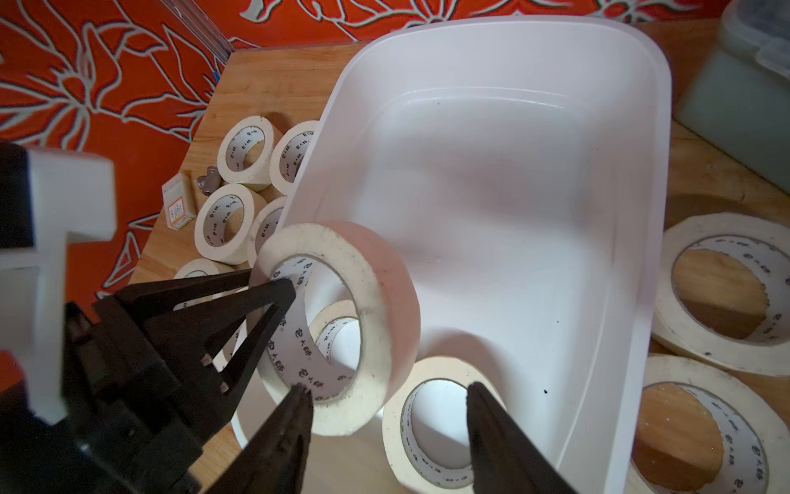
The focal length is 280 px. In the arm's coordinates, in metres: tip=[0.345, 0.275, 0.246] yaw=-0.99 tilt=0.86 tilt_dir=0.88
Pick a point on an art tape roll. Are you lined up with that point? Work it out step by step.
Art tape roll: at (338, 244)
Where the gripper would land if lowered straight down: (452, 367)
Gap right in the image ≈ -0.042 m
Gap up in the image ≈ 0.068 m
Image right, in the arm's axes = (cos(yaw), sin(yaw)) = (cos(-0.99), sin(-0.99)) = (0.549, -0.836)
Image up, in the arm's axes = (-sin(yaw), cos(yaw)) = (0.836, 0.549)
Move = gap right × image right + gap up × image up = -0.042 × (0.549, -0.836) + 0.068 × (0.836, 0.549) = (0.034, 0.072) m
New position = tip + move = (0.345, 0.275) + (0.034, 0.072) = (0.379, 0.347) m
Length of the move = √(0.034² + 0.072²) = 0.080 m
Lined up (within 0.02 m)? 0.080 ≥ 0.02, so no
